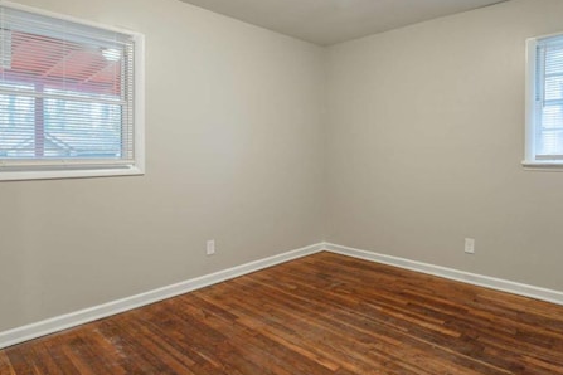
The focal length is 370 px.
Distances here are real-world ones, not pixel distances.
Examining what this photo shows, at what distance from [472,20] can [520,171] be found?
142 centimetres

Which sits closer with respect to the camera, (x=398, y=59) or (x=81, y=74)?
(x=81, y=74)

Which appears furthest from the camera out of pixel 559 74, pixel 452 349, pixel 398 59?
pixel 398 59

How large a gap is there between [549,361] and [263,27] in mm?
3602

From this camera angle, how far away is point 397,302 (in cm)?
297

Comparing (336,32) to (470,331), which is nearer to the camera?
(470,331)

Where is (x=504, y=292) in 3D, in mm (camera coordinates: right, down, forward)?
(1920, 897, 3080)

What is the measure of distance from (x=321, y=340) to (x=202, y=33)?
270 centimetres

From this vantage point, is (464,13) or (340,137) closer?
(464,13)

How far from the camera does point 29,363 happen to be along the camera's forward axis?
91.8 inches

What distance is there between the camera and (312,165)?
14.5ft

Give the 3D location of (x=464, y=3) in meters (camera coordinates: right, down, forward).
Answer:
(1.59, -1.60, 2.96)

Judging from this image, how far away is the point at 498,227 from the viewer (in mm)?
3117

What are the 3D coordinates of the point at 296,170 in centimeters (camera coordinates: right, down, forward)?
(19, -21, 425)

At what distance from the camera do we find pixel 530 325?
8.19 ft

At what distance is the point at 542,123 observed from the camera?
285cm

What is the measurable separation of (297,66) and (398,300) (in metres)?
2.70

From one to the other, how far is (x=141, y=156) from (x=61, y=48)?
916mm

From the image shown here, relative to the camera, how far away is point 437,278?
137 inches

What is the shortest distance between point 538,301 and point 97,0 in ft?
13.4

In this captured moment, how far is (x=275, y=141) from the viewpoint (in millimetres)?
4006

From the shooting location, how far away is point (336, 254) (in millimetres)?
4396

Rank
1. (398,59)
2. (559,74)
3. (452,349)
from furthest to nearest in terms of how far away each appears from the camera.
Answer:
(398,59), (559,74), (452,349)
